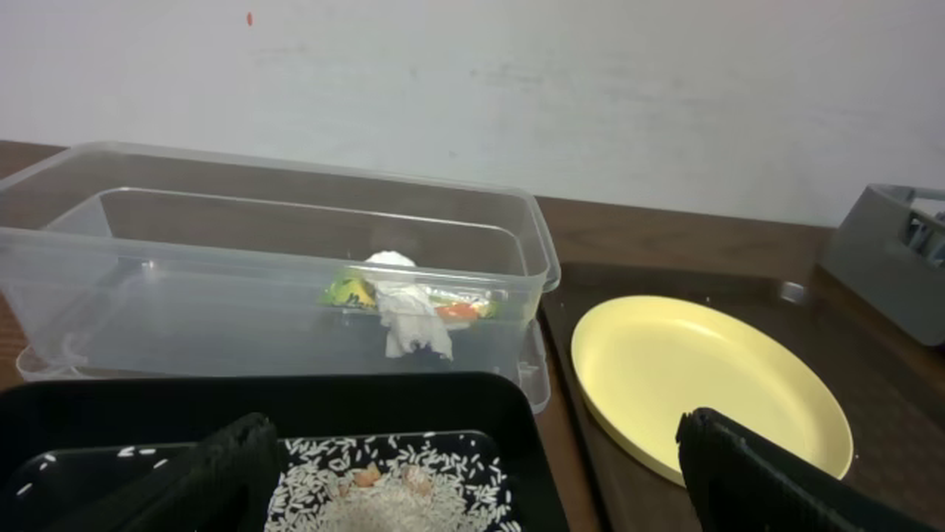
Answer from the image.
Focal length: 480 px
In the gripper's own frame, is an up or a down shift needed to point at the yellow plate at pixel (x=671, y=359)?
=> Down.
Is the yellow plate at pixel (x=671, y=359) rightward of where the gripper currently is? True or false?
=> True.
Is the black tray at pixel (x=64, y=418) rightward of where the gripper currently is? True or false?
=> False.
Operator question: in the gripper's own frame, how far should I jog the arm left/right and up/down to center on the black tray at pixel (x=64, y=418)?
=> 20.4 cm left and 9.9 cm down.
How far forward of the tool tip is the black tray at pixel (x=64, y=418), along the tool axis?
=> 10.7 cm.
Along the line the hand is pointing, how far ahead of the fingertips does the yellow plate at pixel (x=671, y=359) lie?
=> 22.8 cm.
